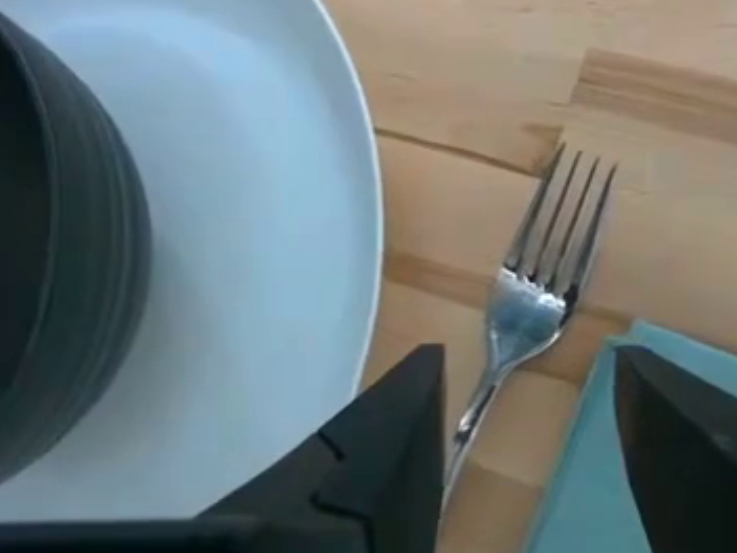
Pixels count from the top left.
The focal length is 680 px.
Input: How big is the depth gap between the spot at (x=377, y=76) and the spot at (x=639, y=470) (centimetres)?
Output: approximately 13.4cm
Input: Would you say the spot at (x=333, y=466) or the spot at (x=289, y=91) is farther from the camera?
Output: the spot at (x=289, y=91)
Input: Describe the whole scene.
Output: A dark, ridged bowl sits on a large white plate at the left of a light wooden surface. A metal fork lies to the right of the plate, with a flat blue-green item beside it. The black jaws of a gripper reach in at the bottom and right.
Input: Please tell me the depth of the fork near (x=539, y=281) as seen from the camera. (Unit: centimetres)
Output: approximately 19.8cm
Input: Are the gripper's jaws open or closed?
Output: The gripper's jaws are open, with a gap between them.
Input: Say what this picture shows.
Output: It shows a gripper's view of tableware on a wooden surface, with a dark bowl on a white plate, a metal fork and a flat blue-green item.
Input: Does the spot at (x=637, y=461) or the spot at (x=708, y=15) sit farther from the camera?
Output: the spot at (x=708, y=15)
